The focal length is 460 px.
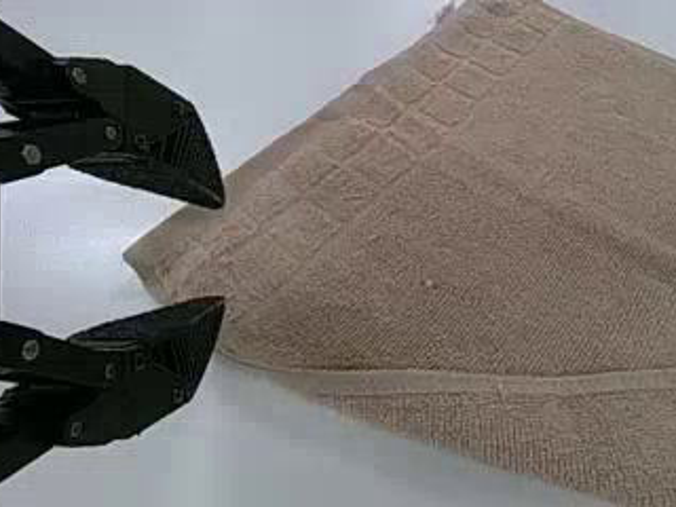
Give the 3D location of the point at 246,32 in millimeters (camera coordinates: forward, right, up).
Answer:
(333, -65, 158)

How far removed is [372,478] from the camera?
191mm

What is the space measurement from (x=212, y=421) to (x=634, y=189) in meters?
0.255

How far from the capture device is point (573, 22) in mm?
316

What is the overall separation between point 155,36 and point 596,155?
311 millimetres

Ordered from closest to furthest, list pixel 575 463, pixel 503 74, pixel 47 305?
pixel 575 463, pixel 47 305, pixel 503 74

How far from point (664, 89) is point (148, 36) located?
1.176ft

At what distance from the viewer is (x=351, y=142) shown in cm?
27.6

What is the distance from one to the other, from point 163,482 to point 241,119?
20.3 cm

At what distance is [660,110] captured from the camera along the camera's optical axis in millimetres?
274

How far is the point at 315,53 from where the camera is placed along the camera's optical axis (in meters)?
0.317

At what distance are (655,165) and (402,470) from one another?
22.4cm

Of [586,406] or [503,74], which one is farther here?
[503,74]

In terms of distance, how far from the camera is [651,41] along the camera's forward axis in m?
0.301

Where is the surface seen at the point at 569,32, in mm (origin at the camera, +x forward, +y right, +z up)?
(313, 167, 160)

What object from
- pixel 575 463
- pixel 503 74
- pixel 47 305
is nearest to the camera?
pixel 575 463

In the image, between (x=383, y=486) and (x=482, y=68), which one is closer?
(x=383, y=486)

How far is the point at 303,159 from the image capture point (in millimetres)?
272

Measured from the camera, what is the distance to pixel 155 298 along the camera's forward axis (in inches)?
9.43

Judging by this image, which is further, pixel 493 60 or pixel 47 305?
pixel 493 60

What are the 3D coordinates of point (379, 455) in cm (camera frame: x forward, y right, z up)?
(19.6, 1.8, -8.7)

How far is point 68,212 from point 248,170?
0.329ft

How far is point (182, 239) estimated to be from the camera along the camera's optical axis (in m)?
0.252
